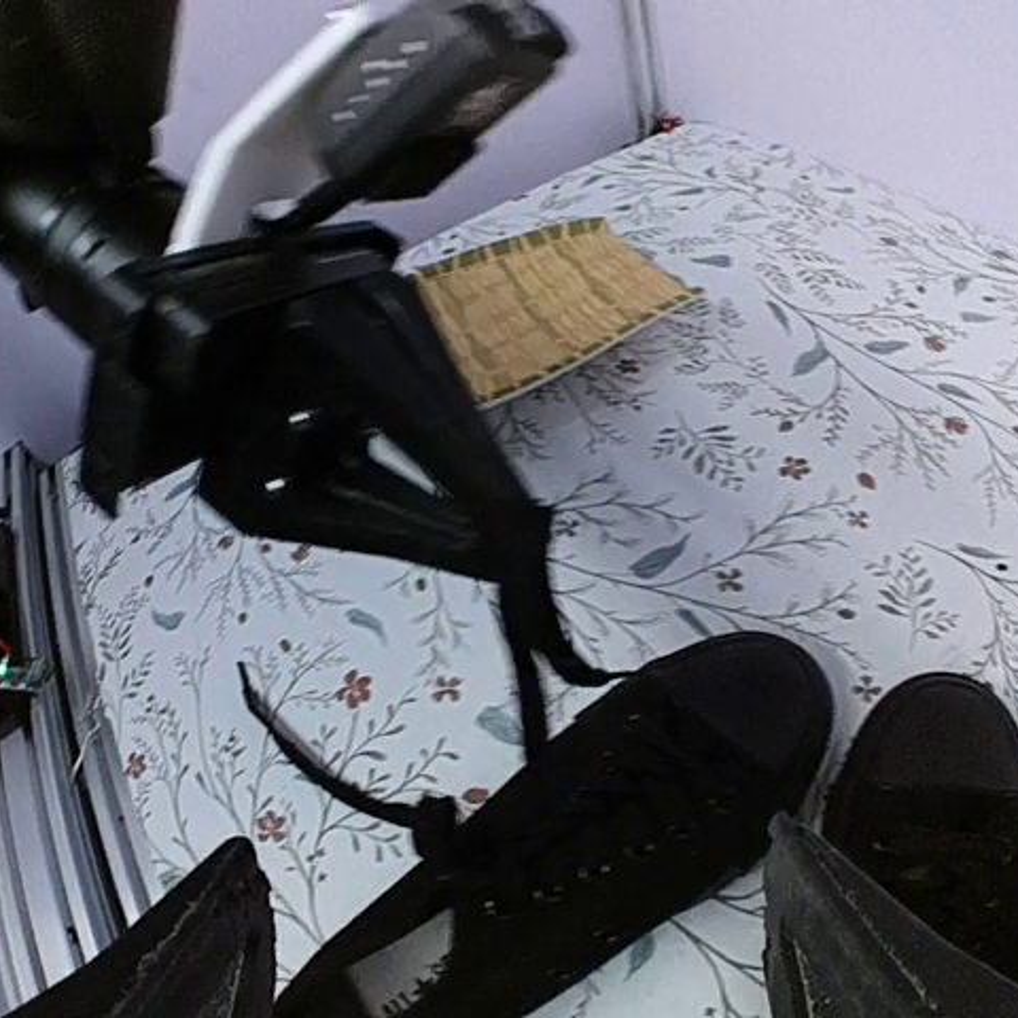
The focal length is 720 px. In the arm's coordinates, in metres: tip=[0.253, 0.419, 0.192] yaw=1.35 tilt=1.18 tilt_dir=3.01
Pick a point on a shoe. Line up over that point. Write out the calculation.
Shoe: at (643, 806)
Spot straight below the gripper: (628, 969)
Error right in the picture ≈ 0.013 m
Error up in the picture ≈ 0.051 m
Picture right, in the arm's axes = (cos(yaw), sin(yaw)) = (cos(1.35), sin(1.35)) = (0.219, 0.976)
Picture up, in the arm's axes = (-sin(yaw), cos(yaw)) = (-0.976, 0.219)
Move = error right · picture right + error up · picture up = 0.013 · (0.219, 0.976) + 0.051 · (-0.976, 0.219) = (-0.047, 0.024) m
Target = tip + move = (0.253, 0.419) + (-0.047, 0.024) = (0.206, 0.443) m
Distance to move = √((-0.047)² + 0.024²) = 0.053 m
Lined up to begin with (within 0.02 m)? 0.053 ≥ 0.02, so no
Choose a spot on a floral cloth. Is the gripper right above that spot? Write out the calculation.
Floral cloth: at (898, 454)
Spot straight below the gripper: (628, 969)
Error right in the picture ≈ 0.173 m
Error up in the picture ≈ 0.227 m
Picture right, in the arm's axes = (cos(yaw), sin(yaw)) = (cos(1.35), sin(1.35)) = (0.219, 0.976)
Picture up, in the arm's axes = (-sin(yaw), cos(yaw)) = (-0.976, 0.219)
Move = error right · picture right + error up · picture up = 0.173 · (0.219, 0.976) + 0.227 · (-0.976, 0.219) = (-0.184, 0.219) m
Target = tip + move = (0.253, 0.419) + (-0.184, 0.219) = (0.069, 0.638) m
Distance to move = √((-0.184)² + 0.219²) = 0.286 m
Lined up (within 0.02 m)? 0.286 ≥ 0.02, so no
